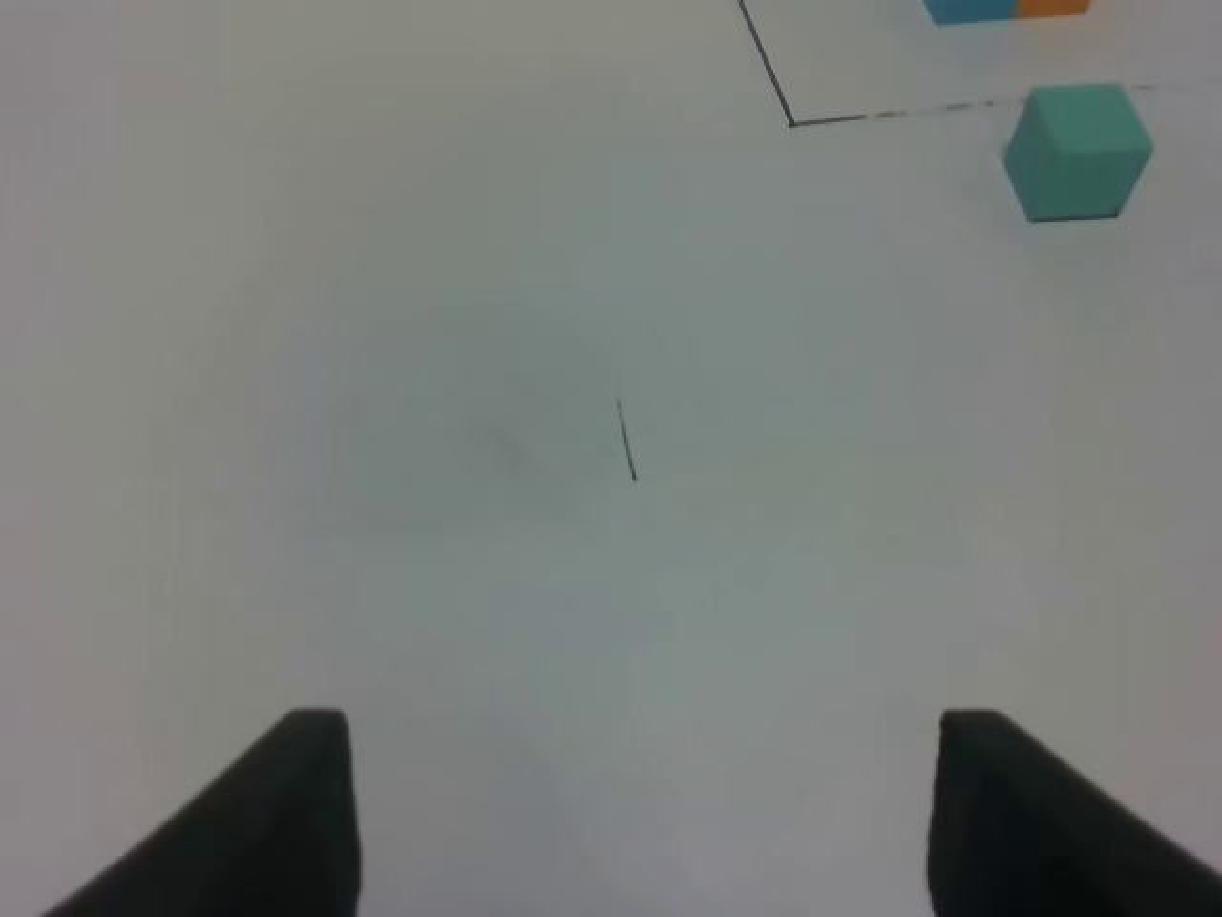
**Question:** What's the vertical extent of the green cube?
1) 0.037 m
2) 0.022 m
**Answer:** 1

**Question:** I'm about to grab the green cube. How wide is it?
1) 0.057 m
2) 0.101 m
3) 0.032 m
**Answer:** 1

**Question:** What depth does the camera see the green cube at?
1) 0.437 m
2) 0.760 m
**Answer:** 1

